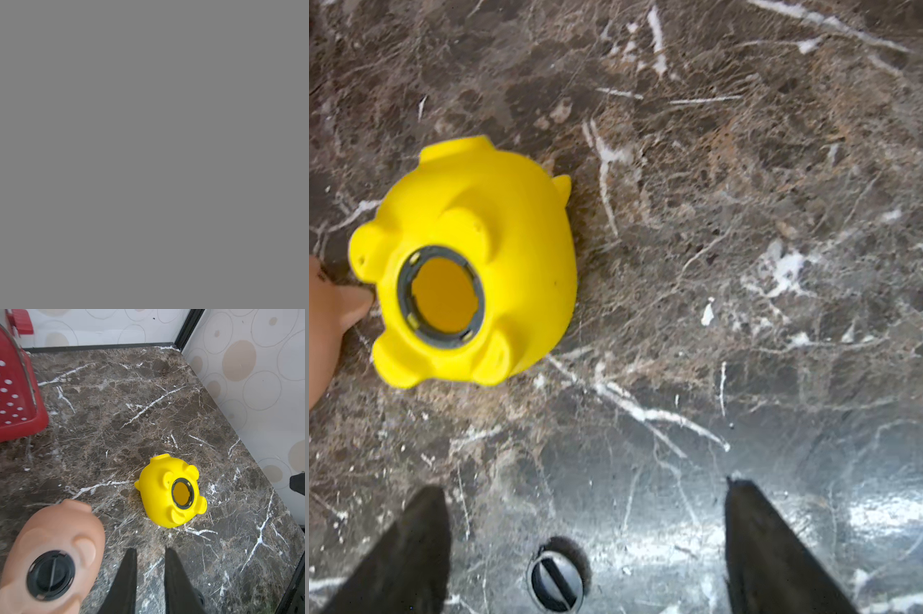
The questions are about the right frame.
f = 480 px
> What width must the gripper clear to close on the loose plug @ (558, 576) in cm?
roughly 4 centimetres
